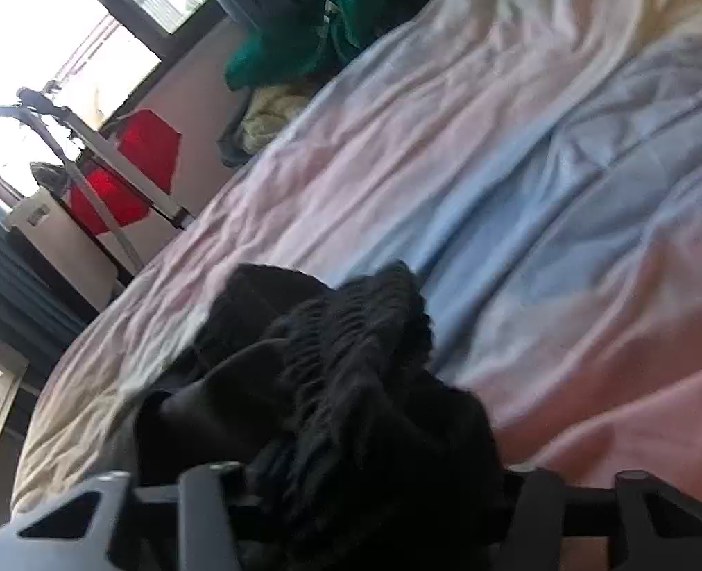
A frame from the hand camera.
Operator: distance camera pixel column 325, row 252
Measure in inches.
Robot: 17.1 inches.
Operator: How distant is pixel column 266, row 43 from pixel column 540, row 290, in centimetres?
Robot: I'd say 149.3 centimetres.
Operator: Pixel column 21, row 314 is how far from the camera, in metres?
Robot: Its depth is about 1.794 metres.
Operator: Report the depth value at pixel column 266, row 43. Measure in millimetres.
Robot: 1473 millimetres or so.
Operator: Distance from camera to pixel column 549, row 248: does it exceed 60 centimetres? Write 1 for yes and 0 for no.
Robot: 0
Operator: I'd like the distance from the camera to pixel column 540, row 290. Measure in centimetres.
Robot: About 23.6 centimetres from the camera.
